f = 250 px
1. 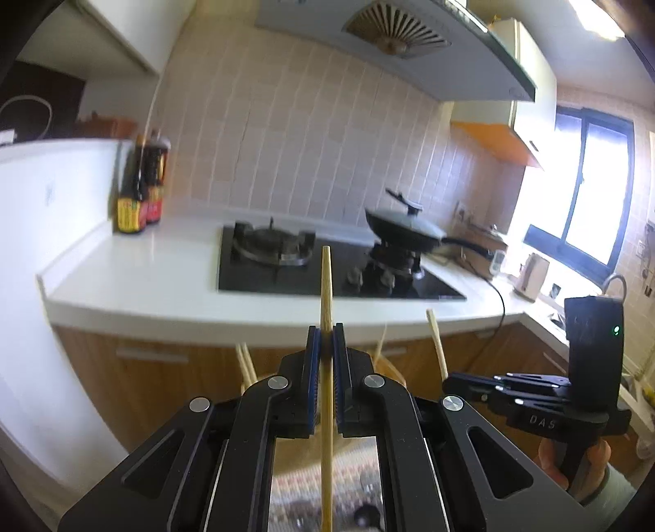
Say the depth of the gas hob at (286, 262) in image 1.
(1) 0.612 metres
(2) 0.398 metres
(1) 0.612 metres
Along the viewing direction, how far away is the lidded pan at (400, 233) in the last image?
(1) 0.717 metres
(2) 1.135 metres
(1) 0.717 metres
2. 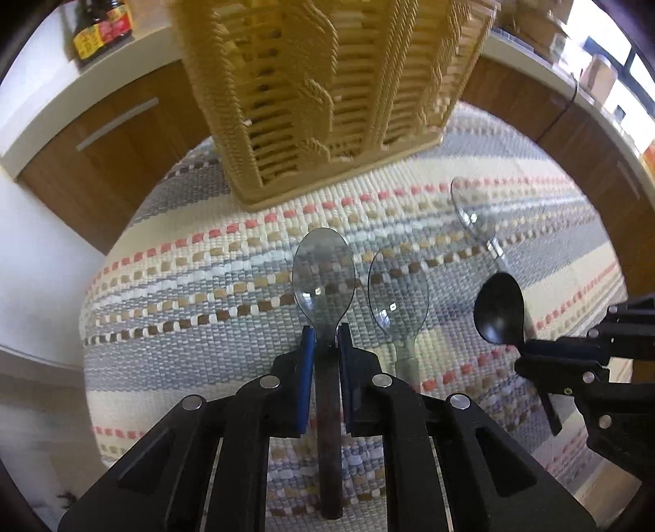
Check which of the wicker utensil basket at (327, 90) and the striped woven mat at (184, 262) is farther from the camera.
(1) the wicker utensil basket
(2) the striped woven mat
(2) the striped woven mat
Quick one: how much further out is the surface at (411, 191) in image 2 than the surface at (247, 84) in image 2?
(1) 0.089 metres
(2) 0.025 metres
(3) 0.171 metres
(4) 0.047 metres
(1) 0.089 metres
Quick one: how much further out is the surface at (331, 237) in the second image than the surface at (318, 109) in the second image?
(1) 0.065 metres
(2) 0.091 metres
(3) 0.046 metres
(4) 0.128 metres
(3) 0.046 metres
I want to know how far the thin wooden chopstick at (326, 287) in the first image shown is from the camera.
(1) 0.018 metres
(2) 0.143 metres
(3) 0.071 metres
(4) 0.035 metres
(2) 0.143 metres
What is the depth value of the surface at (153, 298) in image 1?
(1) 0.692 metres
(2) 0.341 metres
(2) 0.341 metres
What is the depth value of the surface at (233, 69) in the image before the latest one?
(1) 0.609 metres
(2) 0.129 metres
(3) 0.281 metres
(1) 0.609 metres
